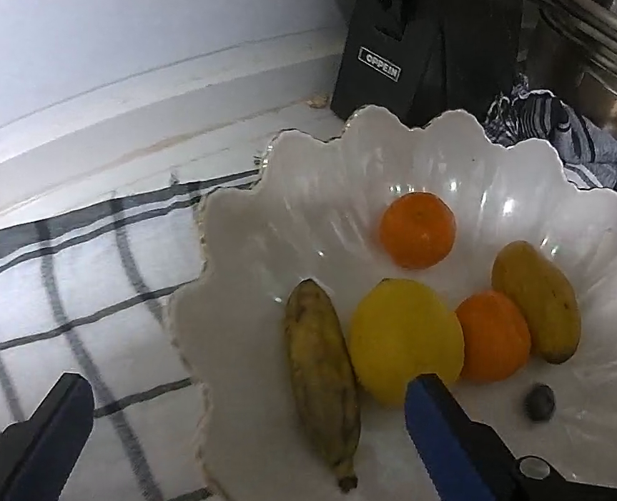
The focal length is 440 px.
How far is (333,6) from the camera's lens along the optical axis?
0.347 meters

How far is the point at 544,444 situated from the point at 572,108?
32.4 centimetres

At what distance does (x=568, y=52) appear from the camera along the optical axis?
34.9cm

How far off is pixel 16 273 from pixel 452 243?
280 millimetres

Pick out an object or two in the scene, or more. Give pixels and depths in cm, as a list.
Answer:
- checked cloth (83, 275): 25.2 cm
- lemon (405, 339): 18.6 cm
- knife block (433, 11): 25.0 cm
- bowl (397, 146): 26.7 cm
- worktop (111, 132): 30.1 cm
- blueberry (538, 405): 20.4 cm

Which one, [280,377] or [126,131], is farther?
[126,131]

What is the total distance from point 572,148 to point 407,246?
0.244m

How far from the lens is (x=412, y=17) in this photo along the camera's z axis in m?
0.269

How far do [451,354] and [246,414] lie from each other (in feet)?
0.310

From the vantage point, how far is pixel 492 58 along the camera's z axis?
1.038ft

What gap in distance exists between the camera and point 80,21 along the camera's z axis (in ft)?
0.782

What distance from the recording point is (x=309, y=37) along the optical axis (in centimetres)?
35.8

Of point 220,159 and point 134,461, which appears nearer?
point 134,461

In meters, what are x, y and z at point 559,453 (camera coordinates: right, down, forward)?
(0.143, 0.109, 0.197)

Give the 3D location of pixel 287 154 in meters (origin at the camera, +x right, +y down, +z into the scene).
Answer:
(-0.011, -0.053, 0.240)

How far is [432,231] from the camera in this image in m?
0.248

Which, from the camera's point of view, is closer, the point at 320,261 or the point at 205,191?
the point at 320,261

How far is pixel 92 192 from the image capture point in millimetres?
298
